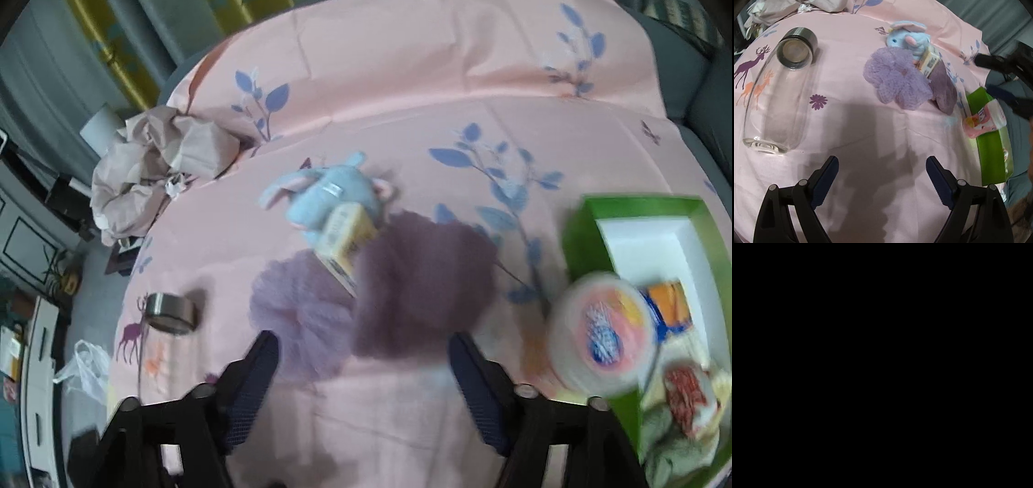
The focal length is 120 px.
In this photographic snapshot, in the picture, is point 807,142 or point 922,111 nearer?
point 807,142

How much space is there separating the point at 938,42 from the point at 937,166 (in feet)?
1.882

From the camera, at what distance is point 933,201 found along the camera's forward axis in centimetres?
14.2

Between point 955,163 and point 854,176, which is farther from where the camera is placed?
point 955,163

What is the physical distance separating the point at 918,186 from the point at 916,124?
9.5 centimetres

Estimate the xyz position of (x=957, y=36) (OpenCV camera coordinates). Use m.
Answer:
(0.356, -0.413, 0.397)

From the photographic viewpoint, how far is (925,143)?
0.180 metres

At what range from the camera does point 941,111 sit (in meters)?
0.230

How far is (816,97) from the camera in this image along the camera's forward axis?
0.469 ft

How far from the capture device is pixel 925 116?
0.204m

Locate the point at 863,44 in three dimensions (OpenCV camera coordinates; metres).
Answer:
(-0.043, -0.166, 0.222)

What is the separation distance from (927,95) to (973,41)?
0.584m

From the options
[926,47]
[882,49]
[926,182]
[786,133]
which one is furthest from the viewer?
[926,47]

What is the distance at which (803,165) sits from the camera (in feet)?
0.350

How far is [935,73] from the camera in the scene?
0.194 m

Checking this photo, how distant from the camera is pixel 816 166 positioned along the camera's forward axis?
0.112m

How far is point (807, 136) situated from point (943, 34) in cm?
61.7

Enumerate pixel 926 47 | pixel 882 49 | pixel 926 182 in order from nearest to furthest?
pixel 926 182, pixel 882 49, pixel 926 47

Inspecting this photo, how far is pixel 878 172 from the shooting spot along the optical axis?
13.7 centimetres

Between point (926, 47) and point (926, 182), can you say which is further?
point (926, 47)

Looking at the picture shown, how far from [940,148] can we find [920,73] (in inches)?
5.24

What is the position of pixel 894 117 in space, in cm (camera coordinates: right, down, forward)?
(1.7, -0.6, 17.7)

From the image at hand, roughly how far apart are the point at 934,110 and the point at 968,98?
0.596ft
